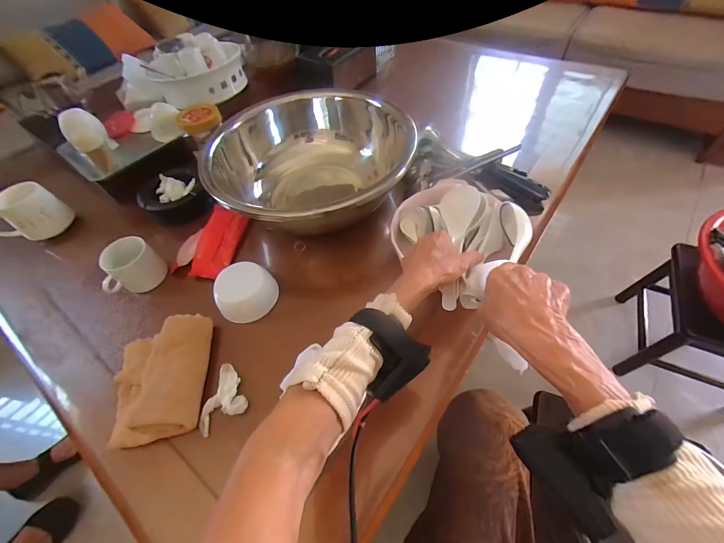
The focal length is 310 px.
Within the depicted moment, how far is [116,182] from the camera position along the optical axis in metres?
0.62

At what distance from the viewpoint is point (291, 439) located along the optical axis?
222mm

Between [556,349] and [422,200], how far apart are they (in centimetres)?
32.7

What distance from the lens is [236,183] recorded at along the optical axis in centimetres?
54.9

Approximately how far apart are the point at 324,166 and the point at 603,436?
599 millimetres

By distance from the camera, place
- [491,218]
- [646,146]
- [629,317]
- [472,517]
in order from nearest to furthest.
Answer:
[472,517]
[491,218]
[629,317]
[646,146]

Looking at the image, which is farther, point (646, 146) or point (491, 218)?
point (646, 146)

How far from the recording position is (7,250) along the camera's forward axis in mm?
599

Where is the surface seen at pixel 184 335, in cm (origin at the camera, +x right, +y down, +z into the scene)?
(-24.1, 8.7, 42.3)

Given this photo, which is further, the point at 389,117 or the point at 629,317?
the point at 629,317

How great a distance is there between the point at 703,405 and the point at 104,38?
262.6 centimetres

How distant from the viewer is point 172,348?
40.4 centimetres

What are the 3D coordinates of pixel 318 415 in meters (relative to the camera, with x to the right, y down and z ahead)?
(-0.033, 0.111, 0.239)

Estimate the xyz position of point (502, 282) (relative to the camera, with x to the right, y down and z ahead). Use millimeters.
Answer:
(136, 11, 302)

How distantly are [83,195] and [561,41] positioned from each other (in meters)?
1.86

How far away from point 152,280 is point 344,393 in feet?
1.48

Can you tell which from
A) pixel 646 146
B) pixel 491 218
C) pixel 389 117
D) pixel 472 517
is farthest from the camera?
pixel 646 146

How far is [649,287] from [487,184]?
66.7cm

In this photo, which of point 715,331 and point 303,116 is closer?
point 303,116

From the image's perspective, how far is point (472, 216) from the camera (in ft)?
1.48

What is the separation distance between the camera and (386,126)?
21.75 inches

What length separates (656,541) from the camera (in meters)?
0.19

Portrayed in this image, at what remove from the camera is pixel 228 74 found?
2.446ft
